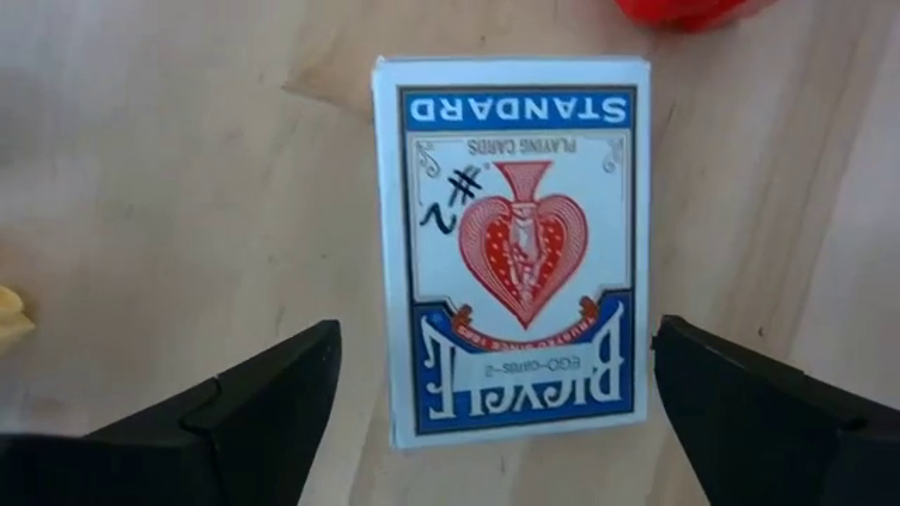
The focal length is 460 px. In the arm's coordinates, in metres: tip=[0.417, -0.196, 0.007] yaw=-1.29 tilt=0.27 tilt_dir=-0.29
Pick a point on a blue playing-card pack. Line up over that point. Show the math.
Blue playing-card pack: at (513, 241)
Where the gripper would land: (496, 336)
Error right in the image ≈ 0.004 m
Error up in the image ≈ 0.023 m
Image right, in the arm's axes = (cos(yaw), sin(yaw)) = (cos(-1.29), sin(-1.29)) = (0.277, -0.961)
Image up, in the arm's axes = (-sin(yaw), cos(yaw)) = (0.961, 0.277)
Move = error right · image right + error up · image up = 0.004 · (0.277, -0.961) + 0.023 · (0.961, 0.277) = (0.023, 0.003) m
New position = tip + move = (0.417, -0.196) + (0.023, 0.003) = (0.440, -0.193) m
Distance to move = √(0.023² + 0.003²) = 0.023 m
Lined up already (within 0.02 m)? 0.023 ≥ 0.02, so no
